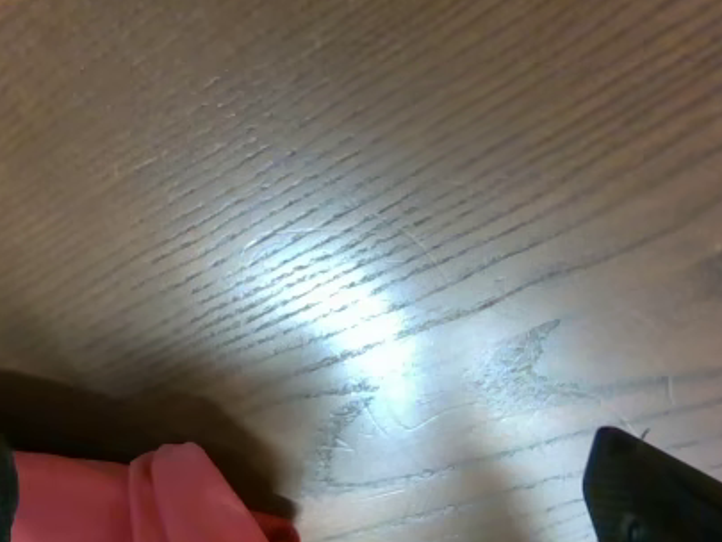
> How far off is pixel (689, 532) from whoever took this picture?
7.7 centimeters
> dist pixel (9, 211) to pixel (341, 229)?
12.0 centimeters
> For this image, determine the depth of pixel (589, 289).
21.4 centimeters
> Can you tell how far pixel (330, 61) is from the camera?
17.8 centimeters
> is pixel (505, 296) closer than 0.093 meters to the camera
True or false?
false
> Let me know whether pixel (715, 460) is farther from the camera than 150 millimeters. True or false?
true
